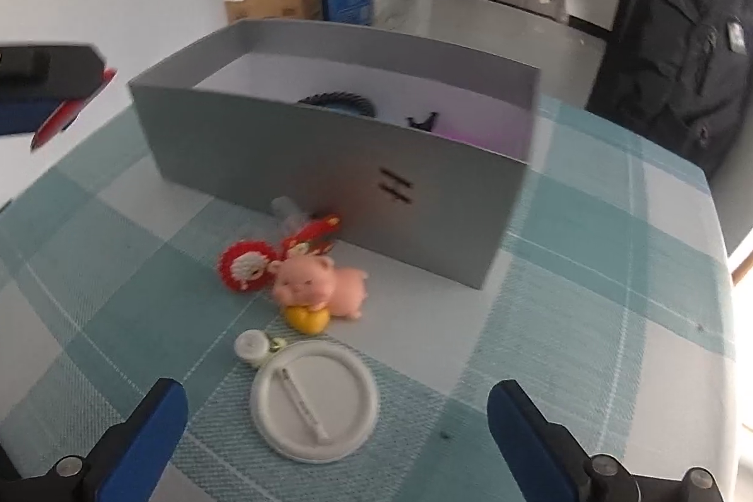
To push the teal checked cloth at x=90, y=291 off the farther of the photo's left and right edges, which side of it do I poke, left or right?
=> Left
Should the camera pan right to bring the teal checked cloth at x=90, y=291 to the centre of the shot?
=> No
